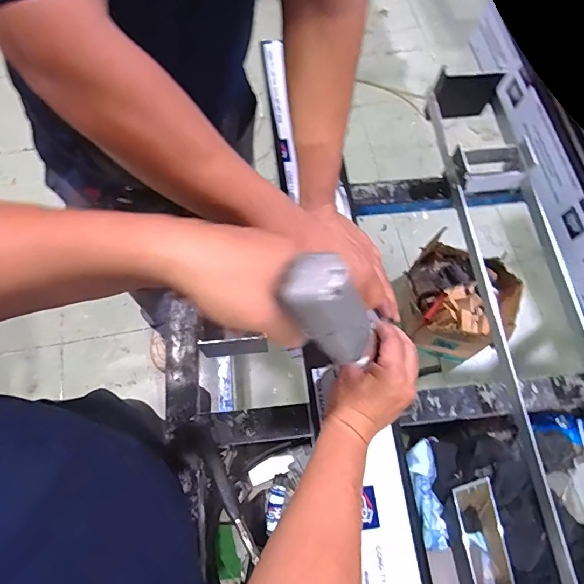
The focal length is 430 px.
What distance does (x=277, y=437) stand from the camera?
0.58 m

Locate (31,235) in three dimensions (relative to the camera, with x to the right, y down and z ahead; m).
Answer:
(-0.161, -0.035, 0.264)

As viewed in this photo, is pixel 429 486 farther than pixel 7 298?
Yes

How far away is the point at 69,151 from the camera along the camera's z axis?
0.66 metres

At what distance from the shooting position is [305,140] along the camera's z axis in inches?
20.44

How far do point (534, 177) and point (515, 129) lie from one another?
0.09 metres

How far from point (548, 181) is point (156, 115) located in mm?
599

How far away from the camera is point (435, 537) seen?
0.57 m

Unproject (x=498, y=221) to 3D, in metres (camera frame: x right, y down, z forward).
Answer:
(0.832, -0.285, 1.719)

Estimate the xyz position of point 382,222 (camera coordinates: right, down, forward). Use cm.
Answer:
(34.3, -26.4, 161.5)

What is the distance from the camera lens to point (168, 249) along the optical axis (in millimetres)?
276

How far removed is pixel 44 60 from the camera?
0.30m

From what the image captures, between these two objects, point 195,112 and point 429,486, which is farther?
point 429,486

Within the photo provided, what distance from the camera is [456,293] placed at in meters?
1.33

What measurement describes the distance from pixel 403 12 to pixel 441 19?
20.3 cm

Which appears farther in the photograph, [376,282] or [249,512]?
[249,512]

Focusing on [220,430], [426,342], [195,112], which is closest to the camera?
[195,112]

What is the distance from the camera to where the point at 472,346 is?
1342mm

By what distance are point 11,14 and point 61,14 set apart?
3.4 centimetres

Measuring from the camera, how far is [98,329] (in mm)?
1436

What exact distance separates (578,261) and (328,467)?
482mm

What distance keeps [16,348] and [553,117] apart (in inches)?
60.94

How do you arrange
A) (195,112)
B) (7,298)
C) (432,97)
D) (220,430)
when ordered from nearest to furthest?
(7,298)
(195,112)
(220,430)
(432,97)
